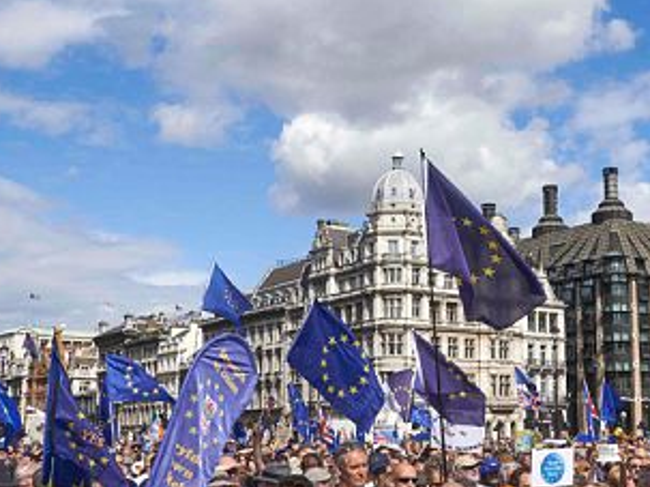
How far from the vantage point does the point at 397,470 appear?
1232 centimetres

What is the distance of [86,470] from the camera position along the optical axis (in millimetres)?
7897

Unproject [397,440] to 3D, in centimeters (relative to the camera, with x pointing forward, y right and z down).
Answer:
(4222, 282, 754)

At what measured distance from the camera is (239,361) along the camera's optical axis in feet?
35.3

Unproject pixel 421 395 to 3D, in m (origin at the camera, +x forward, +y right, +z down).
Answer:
(35.39, 3.12, 4.89)

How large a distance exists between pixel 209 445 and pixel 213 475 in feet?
2.77

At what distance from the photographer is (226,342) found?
1075cm

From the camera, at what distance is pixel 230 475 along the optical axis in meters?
13.5

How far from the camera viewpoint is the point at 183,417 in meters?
10.1

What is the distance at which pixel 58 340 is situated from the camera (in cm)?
864

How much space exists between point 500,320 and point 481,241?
1041 mm

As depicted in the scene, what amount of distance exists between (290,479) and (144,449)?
904 inches

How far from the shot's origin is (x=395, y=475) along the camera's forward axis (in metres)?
12.3

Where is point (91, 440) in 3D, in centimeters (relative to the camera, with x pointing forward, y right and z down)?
(866, -175, 150)

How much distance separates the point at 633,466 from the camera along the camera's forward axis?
15943 millimetres
